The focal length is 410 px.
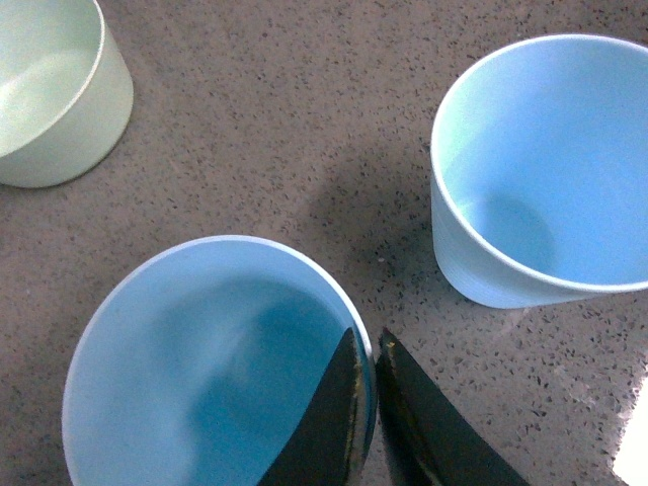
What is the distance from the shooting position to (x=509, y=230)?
17.9 centimetres

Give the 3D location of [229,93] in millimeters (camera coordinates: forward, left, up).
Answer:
(227, 53, 88)

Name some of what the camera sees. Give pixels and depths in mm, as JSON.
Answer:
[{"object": "blue cup", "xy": [204, 354], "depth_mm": 152}, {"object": "green bowl", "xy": [51, 91], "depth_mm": 243}]

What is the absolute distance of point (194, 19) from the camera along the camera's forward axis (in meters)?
0.249

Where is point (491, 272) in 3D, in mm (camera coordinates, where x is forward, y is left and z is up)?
(109, -45, -6)

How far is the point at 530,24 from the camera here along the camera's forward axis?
0.215 metres

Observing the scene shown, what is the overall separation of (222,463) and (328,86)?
0.608 ft

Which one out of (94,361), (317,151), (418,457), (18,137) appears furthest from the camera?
(18,137)

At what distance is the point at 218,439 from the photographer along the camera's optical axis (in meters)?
0.146

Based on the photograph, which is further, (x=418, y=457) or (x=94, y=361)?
(x=94, y=361)

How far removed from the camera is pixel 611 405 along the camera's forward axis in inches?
6.16

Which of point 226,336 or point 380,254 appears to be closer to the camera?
point 226,336

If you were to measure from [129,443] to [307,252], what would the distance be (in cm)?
10.7

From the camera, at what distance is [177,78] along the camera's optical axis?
9.28 inches

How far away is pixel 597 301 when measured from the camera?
168 millimetres

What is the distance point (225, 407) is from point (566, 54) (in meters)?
0.165

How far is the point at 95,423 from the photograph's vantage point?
0.100 m

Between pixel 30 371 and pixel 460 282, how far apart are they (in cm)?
20.4
